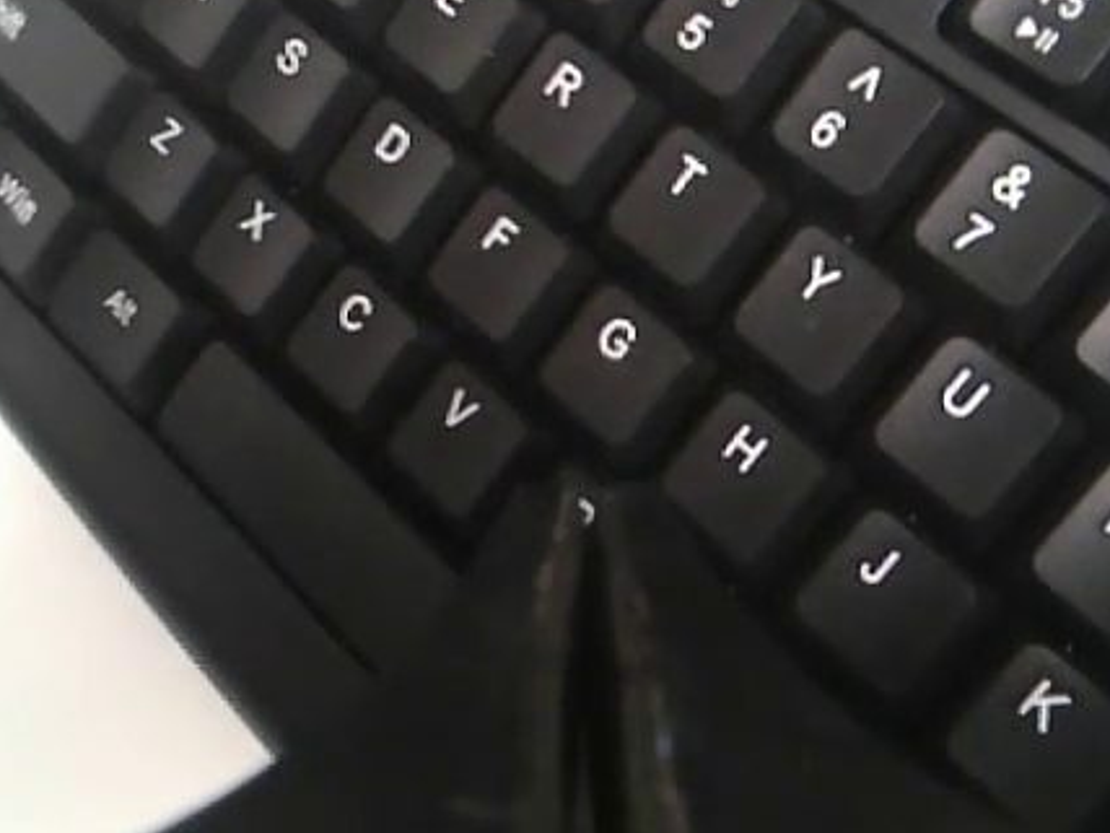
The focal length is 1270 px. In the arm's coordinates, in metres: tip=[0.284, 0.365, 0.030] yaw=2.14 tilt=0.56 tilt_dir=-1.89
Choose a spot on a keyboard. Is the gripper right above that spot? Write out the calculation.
Keyboard: at (392, 118)
Spot straight below the gripper: (655, 606)
Offset right in the picture ≈ -0.036 m
Offset up in the picture ≈ 0.056 m
Picture right, in the arm's axes = (cos(yaw), sin(yaw)) = (cos(2.14), sin(2.14)) = (-0.539, 0.842)
Picture up, in the arm's axes = (-sin(yaw), cos(yaw)) = (-0.842, -0.539)
Move = offset right × picture right + offset up × picture up = -0.036 × (-0.539, 0.842) + 0.056 × (-0.842, -0.539) = (-0.028, -0.060) m
New position = tip + move = (0.284, 0.365) + (-0.028, -0.060) = (0.256, 0.305) m
Distance to move = √((-0.028)² + (-0.060)²) = 0.066 m
Lined up (within 0.02 m)? 0.066 ≥ 0.02, so no
